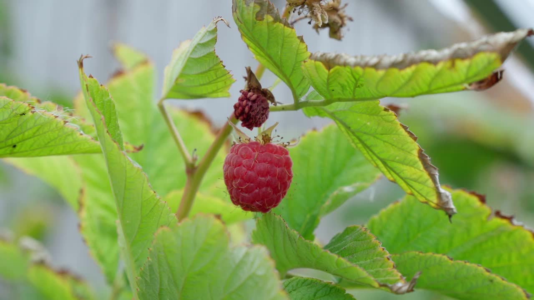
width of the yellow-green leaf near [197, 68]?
1.9 cm.

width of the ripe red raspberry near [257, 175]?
2.1 cm.

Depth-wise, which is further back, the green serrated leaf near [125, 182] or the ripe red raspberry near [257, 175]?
The ripe red raspberry.

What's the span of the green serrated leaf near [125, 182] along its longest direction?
6.2 cm.

